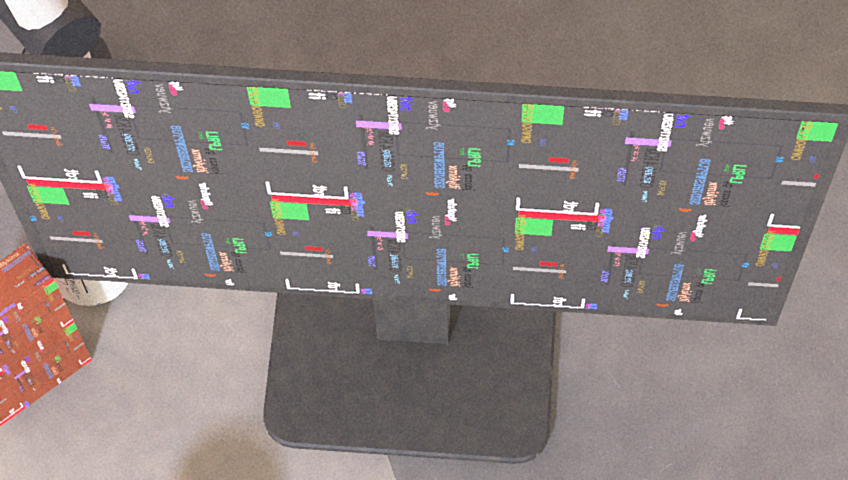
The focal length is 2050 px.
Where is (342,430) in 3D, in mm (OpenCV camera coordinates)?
(-62, 146, 1569)

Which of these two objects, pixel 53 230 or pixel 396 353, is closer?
pixel 53 230

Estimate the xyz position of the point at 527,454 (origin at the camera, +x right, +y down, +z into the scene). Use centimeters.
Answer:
(7.9, 16.3, 155.9)

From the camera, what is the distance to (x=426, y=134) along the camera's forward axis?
4.085ft

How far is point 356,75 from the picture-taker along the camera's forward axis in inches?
47.17

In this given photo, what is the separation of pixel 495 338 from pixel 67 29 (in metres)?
0.408

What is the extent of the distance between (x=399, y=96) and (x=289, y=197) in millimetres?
170

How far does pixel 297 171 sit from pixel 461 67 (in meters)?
0.426

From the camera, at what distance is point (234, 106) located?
4.039ft

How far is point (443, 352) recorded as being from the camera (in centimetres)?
159.3

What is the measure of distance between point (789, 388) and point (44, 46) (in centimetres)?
63.2

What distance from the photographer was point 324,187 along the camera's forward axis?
4.351ft

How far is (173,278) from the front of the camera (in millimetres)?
1489

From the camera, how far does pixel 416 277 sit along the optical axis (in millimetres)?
1452

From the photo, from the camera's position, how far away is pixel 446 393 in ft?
5.183

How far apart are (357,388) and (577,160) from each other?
389 mm

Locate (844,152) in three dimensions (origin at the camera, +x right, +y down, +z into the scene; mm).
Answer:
(342, -71, 1669)

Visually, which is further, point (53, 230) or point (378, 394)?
point (378, 394)

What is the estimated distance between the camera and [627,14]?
5.657ft

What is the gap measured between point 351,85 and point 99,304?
1.625ft

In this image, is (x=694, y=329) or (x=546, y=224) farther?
(x=694, y=329)
